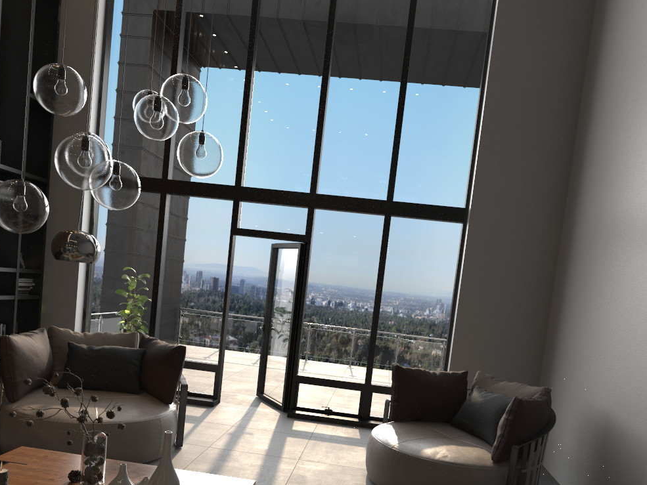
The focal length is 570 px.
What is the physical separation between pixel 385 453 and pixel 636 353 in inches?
74.5

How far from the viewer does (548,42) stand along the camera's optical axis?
6.26 metres

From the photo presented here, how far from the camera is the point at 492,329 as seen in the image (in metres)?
6.07

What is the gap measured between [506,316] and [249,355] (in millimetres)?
6134

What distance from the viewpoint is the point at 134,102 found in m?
3.16

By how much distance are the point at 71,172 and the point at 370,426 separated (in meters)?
4.57

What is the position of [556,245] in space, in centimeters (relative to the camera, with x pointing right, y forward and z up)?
(243, 607, -3)

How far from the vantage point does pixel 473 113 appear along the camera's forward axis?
6.55 meters

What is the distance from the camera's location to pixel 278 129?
6.78m

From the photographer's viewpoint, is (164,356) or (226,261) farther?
(226,261)

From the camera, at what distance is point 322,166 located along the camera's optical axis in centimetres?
669

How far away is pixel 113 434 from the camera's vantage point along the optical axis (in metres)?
4.01

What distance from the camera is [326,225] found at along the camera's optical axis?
6.63 metres

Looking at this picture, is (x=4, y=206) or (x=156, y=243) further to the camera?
(x=156, y=243)

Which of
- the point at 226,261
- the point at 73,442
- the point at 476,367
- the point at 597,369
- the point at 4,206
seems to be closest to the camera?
the point at 4,206

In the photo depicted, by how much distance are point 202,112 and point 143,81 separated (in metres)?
4.53

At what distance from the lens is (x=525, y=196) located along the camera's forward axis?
20.2 feet

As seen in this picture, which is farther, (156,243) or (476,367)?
(156,243)

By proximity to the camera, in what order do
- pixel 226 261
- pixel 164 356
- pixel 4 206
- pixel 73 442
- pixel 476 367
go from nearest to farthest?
1. pixel 4 206
2. pixel 73 442
3. pixel 164 356
4. pixel 476 367
5. pixel 226 261

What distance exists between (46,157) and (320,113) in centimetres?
311

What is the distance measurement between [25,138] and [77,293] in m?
1.72

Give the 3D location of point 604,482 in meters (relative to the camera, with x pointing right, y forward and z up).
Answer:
(2.04, 3.92, -1.72)

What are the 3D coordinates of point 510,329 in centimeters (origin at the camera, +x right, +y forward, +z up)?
(199, 605, -92)
